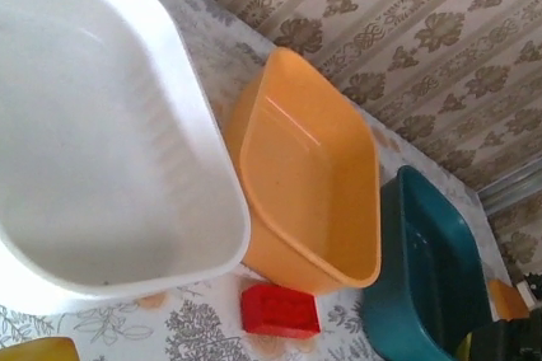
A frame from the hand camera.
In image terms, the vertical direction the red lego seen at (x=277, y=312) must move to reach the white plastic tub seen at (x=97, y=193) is up.
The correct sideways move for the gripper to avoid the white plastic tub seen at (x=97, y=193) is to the right.
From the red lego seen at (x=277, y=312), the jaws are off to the right as seen in the photo.
